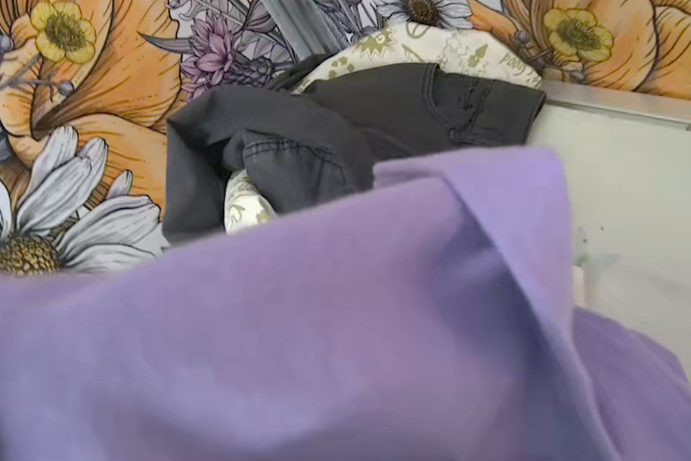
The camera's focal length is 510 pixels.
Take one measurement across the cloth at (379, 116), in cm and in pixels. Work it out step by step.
Actual size ≈ 33.1 cm
Edge pixels: (167, 173), (504, 83)
Size in pixels = √((504 − 167)² + (173 − 83)²) = 349 px
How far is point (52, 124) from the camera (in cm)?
53.2
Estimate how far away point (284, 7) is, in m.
0.663
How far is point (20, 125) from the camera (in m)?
0.511
